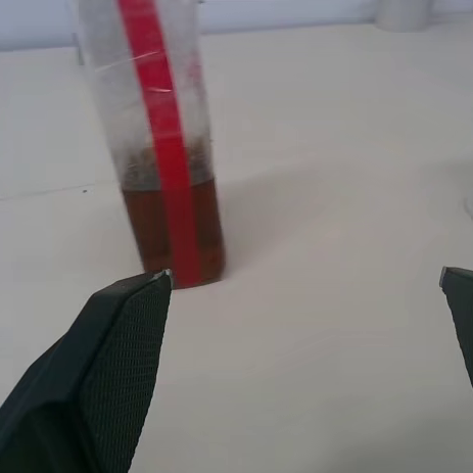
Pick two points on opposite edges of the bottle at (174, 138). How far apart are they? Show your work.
Actual size ≈ 4.2 cm
Edges: (109, 146), (210, 134)
Apparent size = √((210 − 109)² + (146 − 134)²) = 102 px
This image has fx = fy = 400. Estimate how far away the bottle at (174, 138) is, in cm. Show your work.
Distance = focal length × actual size ÷ apparent size = 400 × 4.2 ÷ 102 = 16.5 cm
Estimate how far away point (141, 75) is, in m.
0.149
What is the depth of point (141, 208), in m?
0.183
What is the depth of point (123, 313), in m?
0.072
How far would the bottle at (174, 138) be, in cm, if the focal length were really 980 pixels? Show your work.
Distance = focal length × actual size ÷ apparent size = 980 × 4.2 ÷ 102 = 40.4 cm
